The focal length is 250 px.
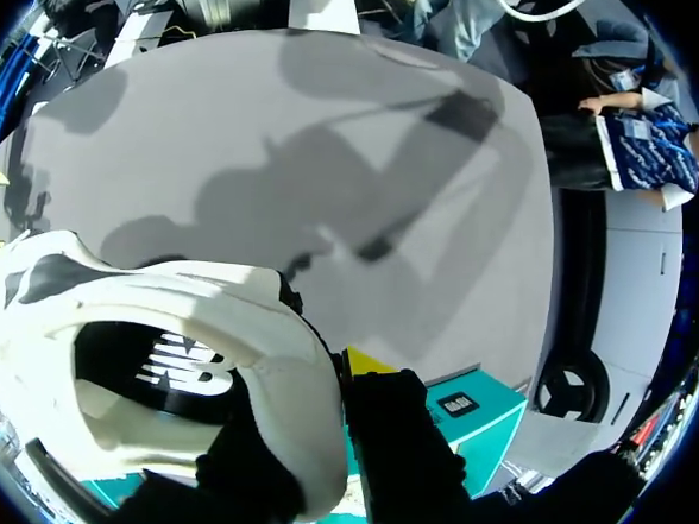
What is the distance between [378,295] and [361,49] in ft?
1.31

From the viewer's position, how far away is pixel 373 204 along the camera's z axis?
0.34m

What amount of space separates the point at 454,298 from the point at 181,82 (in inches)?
21.92

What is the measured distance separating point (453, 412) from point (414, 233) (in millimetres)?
281

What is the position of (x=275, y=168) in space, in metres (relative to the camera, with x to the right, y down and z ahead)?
(-0.094, -0.120, 0.297)

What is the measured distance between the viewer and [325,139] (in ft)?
1.01

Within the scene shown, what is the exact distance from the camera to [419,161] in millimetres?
348

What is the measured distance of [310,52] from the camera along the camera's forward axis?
0.29 m

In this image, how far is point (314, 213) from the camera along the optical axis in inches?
12.42

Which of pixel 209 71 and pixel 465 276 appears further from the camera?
pixel 465 276

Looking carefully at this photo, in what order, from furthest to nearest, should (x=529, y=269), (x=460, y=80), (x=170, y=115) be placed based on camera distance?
(x=529, y=269) → (x=460, y=80) → (x=170, y=115)

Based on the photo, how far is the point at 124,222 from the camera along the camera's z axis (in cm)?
24.3

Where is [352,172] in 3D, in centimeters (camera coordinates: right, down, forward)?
(0.5, -11.9, 32.4)

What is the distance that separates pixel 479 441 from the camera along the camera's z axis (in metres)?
0.38

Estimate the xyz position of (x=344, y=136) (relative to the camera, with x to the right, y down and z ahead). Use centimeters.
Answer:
(-0.6, -17.3, 31.5)

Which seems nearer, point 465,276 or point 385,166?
point 385,166

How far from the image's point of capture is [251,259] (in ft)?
0.98

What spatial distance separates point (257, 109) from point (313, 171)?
12.2cm

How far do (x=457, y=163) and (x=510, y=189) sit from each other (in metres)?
0.15

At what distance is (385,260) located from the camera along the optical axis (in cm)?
34.8

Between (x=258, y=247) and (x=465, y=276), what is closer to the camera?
(x=258, y=247)

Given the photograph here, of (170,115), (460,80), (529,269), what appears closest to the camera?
(170,115)

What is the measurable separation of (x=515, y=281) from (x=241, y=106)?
0.57 meters
